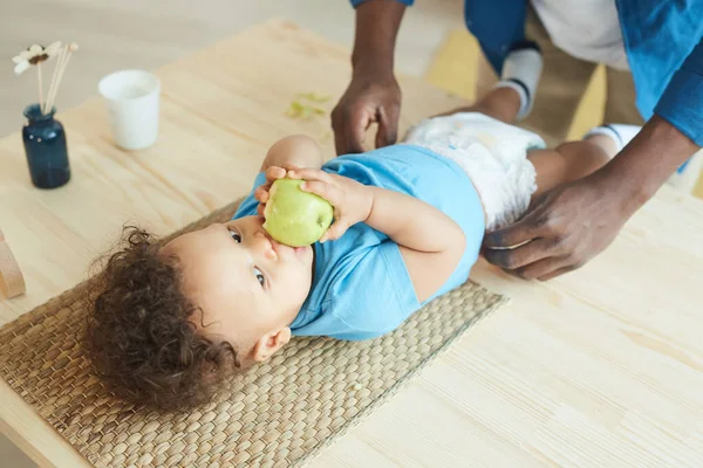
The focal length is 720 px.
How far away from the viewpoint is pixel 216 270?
85cm

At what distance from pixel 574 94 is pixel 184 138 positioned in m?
0.86

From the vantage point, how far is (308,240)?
34.2 inches

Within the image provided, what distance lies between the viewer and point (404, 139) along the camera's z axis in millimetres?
1236

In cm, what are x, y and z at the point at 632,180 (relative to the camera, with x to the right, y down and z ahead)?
(42, -8, 107)

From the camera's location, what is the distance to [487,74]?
67.1 inches

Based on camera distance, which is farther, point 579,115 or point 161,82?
point 579,115

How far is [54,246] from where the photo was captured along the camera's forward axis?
112 cm

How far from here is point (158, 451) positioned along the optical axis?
85cm

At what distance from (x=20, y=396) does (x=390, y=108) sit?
74cm

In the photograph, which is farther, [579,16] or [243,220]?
[579,16]

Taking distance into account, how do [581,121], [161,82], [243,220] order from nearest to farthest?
[243,220] → [161,82] → [581,121]

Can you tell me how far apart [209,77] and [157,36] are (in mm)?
1241

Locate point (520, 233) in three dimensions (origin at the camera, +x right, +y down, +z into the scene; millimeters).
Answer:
(252, -1, 1066)

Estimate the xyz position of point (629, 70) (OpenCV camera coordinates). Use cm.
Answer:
(54, -32, 139)

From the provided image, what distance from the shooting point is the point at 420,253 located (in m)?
0.99

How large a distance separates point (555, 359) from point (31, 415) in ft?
2.30

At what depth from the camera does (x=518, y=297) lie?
3.66ft

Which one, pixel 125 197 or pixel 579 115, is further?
pixel 579 115

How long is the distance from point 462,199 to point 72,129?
2.55 ft

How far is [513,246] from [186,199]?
559 mm

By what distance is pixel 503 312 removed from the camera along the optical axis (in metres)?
1.09

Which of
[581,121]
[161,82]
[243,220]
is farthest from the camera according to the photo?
[581,121]
